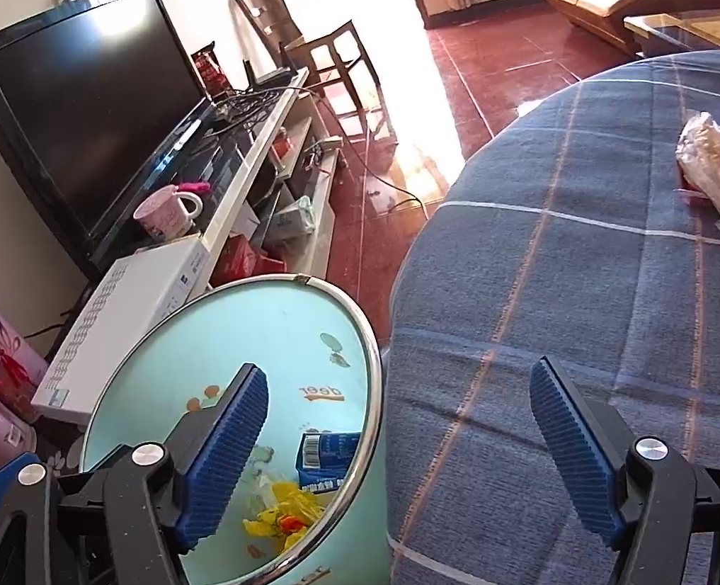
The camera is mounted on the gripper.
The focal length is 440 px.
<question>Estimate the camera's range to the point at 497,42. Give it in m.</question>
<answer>2.29 meters</answer>
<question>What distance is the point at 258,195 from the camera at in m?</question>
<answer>1.10 meters</answer>
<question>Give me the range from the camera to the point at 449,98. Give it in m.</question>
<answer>1.91 meters</answer>
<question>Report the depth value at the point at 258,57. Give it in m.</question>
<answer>2.05 meters</answer>
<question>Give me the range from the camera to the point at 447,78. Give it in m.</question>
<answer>2.09 meters</answer>
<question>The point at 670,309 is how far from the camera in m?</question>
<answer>0.16 meters</answer>
